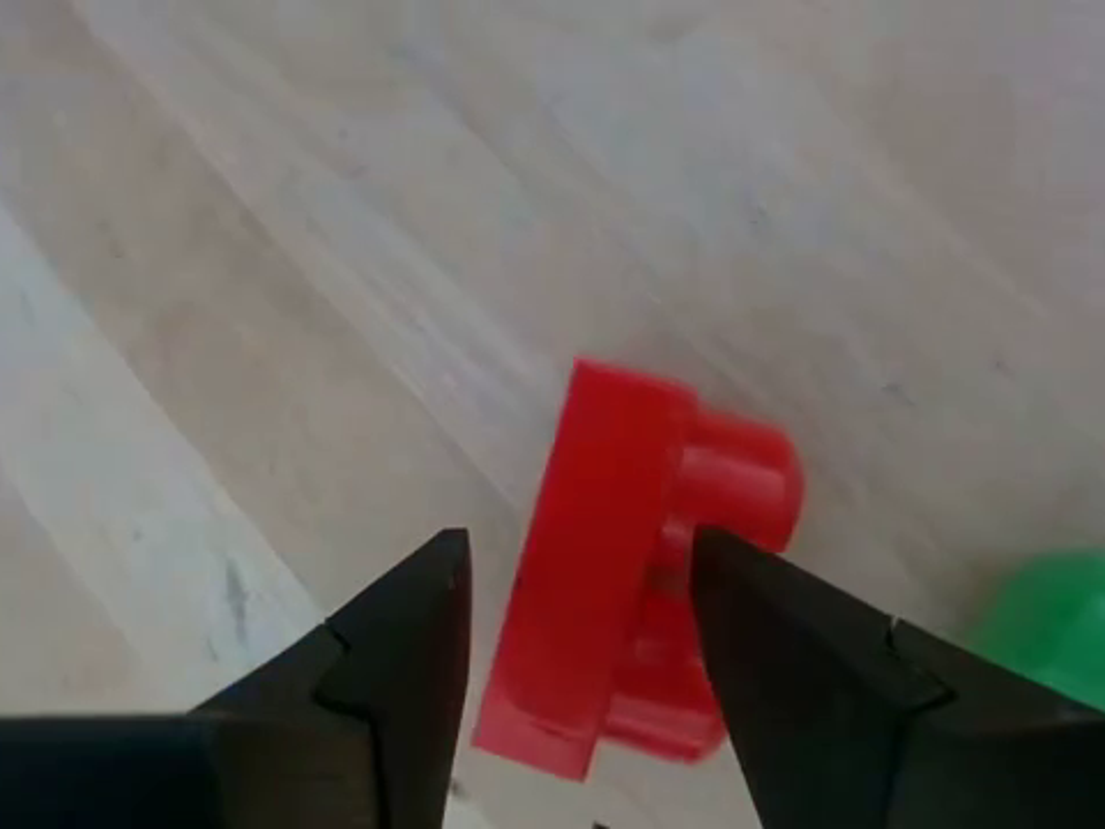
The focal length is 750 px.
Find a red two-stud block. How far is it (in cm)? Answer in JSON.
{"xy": [666, 468], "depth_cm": 10.9}
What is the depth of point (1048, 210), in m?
0.122
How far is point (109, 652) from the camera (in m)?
0.182
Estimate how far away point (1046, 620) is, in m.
0.104
